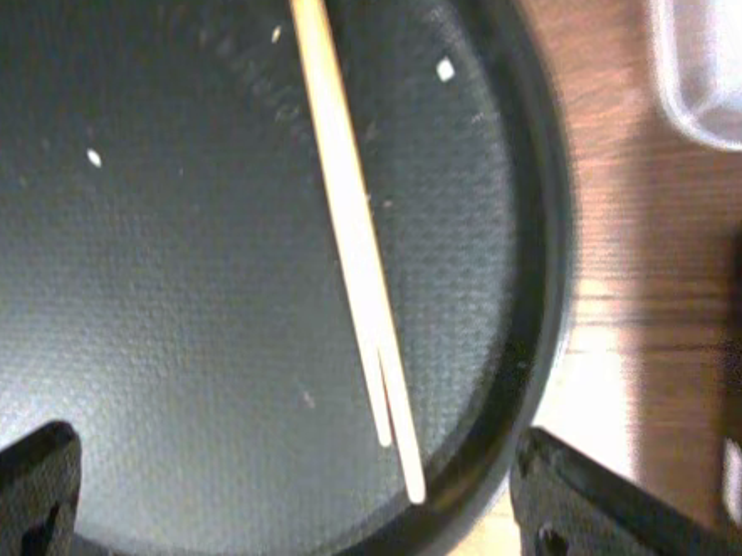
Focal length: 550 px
Should the end effector go left or right so it's aligned with the chopstick at pixel (339, 160)? Tell me briefly. Right, I think.
Range to the chopstick at pixel (339, 160) (centimetres)? Tell me briefly. Maybe 19.6 cm.
